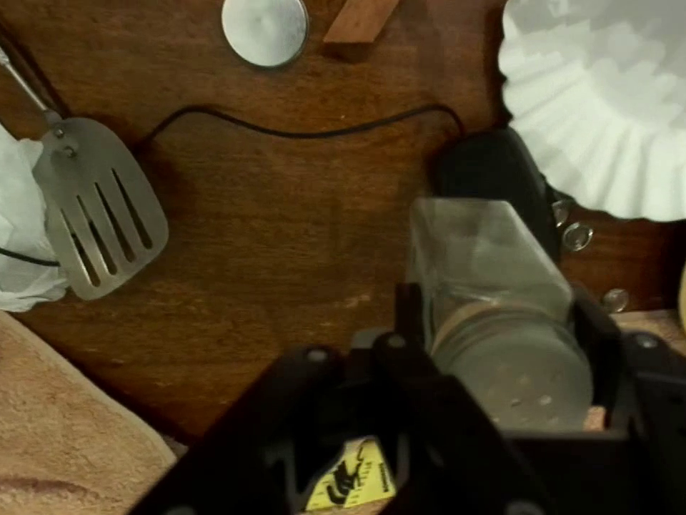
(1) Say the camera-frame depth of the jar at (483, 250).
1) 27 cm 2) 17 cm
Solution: 2)
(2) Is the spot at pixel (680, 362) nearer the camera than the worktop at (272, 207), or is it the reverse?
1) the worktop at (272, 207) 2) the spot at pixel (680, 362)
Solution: 2)
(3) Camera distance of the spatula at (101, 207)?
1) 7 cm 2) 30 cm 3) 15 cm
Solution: 2)
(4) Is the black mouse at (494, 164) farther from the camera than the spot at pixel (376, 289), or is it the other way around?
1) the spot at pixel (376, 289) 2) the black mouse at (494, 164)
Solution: 1)
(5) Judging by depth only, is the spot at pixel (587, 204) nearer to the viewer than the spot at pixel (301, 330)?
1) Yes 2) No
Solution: 1)
